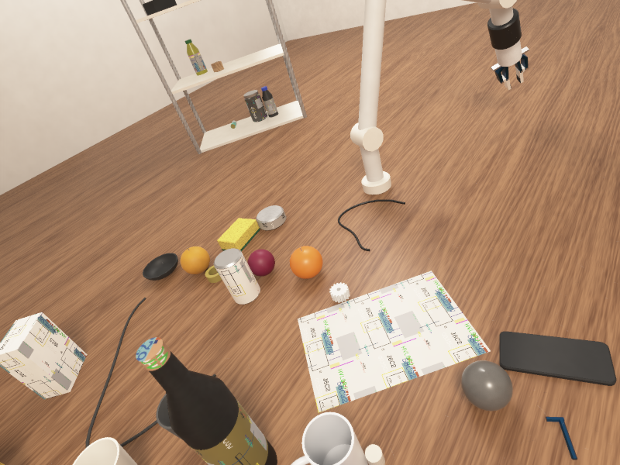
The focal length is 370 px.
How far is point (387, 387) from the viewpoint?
60.1cm

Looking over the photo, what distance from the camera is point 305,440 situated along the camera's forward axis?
0.484 m

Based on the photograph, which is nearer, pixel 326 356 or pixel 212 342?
pixel 326 356

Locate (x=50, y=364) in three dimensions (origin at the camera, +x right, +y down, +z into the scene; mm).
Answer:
(-539, 275, 768)

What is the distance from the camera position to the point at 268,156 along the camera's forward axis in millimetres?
1516

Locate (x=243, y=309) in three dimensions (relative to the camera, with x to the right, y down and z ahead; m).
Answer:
(-0.151, 0.176, 0.843)

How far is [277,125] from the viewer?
1777 millimetres

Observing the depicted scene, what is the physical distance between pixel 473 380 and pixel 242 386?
1.301 feet

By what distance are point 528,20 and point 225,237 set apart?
2039 millimetres

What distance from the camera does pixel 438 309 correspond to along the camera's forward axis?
691 mm

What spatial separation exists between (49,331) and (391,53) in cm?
222.9

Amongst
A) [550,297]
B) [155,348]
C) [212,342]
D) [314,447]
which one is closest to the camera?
[155,348]

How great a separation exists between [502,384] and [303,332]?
36.5 cm

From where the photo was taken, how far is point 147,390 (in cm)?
73.7

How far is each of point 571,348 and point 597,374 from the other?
0.154 ft

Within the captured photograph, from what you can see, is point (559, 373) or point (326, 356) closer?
point (559, 373)

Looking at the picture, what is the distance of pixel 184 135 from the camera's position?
7.006 ft

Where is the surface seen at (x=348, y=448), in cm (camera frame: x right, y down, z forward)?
(5.6, 31.6, 54.1)

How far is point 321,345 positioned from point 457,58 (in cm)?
169.4

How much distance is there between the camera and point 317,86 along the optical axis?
2.145 metres

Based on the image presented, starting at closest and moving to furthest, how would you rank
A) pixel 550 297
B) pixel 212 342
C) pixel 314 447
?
pixel 314 447 → pixel 550 297 → pixel 212 342

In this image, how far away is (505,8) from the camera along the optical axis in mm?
889

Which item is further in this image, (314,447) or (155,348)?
(314,447)
